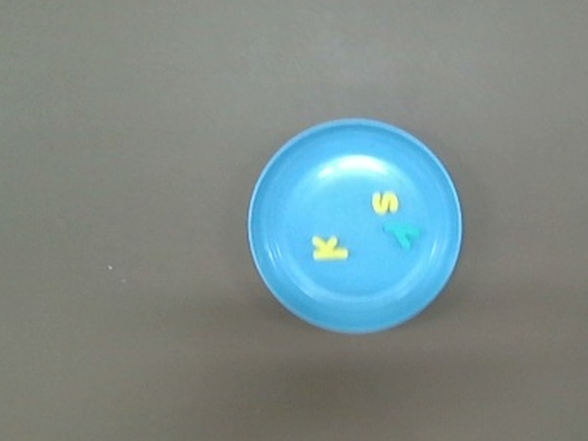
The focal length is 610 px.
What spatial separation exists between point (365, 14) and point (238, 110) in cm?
14.8

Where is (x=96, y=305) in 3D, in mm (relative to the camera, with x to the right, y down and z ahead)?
(-192, 84, 622)

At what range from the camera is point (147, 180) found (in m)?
0.60

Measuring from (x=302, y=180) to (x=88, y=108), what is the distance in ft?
0.70

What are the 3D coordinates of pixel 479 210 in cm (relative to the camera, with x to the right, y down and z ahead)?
(17.9, -1.0, 56.9)

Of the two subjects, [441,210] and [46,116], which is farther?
[46,116]

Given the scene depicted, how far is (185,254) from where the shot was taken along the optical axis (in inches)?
23.89

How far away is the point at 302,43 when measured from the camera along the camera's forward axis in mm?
575

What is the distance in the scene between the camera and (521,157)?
0.56 meters

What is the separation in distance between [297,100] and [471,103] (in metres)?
0.16

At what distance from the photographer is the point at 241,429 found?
0.62m

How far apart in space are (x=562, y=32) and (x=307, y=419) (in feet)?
1.48

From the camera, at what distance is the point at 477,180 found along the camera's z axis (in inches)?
22.32

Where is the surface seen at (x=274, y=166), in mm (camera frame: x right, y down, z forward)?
(-17, -50, 569)

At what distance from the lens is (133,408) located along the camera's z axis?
628 mm

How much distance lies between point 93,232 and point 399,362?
325mm

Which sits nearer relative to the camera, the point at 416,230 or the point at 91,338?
the point at 416,230

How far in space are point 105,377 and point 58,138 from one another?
0.24 metres

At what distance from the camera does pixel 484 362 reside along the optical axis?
1.912ft

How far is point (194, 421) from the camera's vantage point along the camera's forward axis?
622mm
